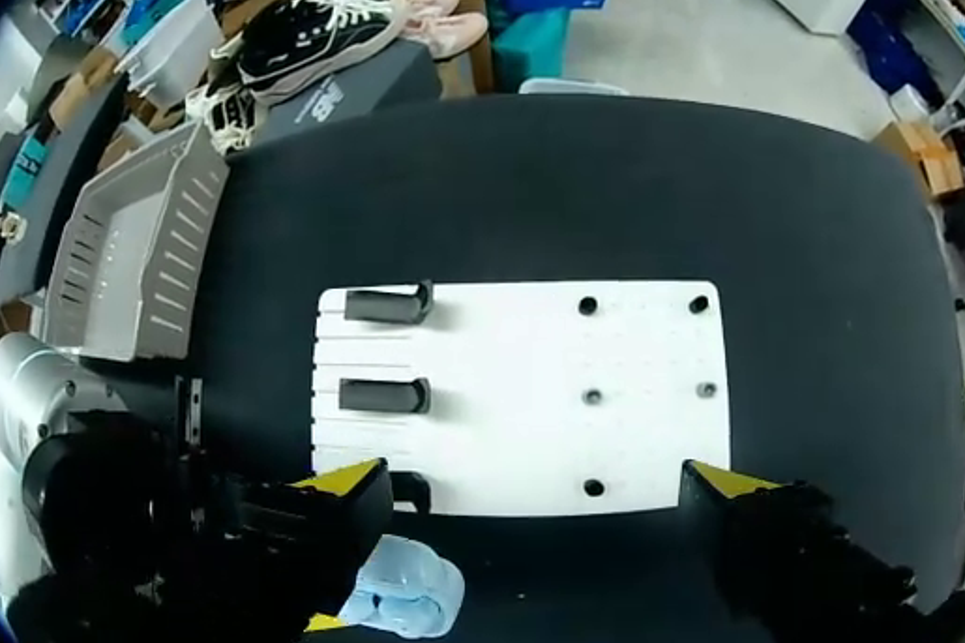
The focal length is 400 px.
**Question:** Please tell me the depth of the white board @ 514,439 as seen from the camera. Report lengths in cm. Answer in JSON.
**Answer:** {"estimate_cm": 24.8}

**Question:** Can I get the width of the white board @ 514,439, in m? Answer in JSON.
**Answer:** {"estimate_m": 0.156}

